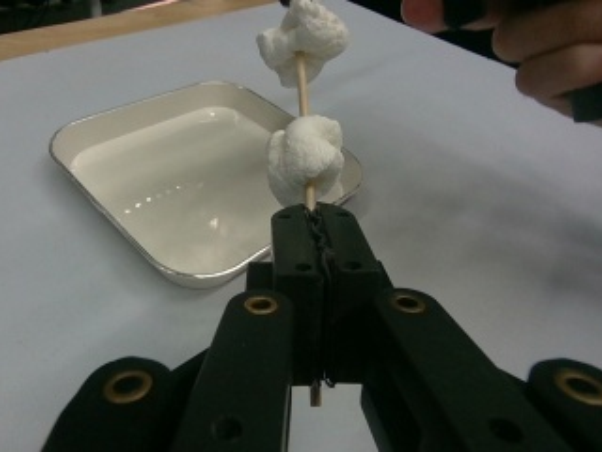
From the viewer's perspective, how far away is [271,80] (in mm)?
369

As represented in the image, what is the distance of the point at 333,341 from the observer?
3.19 inches

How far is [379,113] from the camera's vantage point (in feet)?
1.17

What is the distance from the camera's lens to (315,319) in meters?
0.08

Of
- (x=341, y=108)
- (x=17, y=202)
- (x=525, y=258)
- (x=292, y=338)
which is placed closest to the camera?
(x=292, y=338)

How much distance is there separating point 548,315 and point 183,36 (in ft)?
1.28

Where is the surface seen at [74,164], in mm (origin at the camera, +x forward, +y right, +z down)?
(242, -140, -38)

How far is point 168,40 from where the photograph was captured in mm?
391

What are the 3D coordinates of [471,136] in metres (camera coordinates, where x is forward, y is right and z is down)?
(0.359, 0.144, -0.076)

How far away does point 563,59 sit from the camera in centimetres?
16.9

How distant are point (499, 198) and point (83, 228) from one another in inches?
10.78

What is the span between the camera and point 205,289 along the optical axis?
0.20 meters

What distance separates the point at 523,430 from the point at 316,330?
39 millimetres

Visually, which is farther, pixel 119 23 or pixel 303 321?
pixel 119 23

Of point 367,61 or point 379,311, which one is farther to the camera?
point 367,61

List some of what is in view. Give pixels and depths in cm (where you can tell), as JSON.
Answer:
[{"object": "thin wooden skewer", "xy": [303, 80]}, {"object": "lumpy white marshmallow", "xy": [303, 161], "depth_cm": 11.9}, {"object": "shallow cream-coloured rectangular metal tray", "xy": [108, 121], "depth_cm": 25.9}]

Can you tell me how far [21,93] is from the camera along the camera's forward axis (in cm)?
28.8

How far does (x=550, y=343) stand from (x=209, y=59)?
13.55 inches
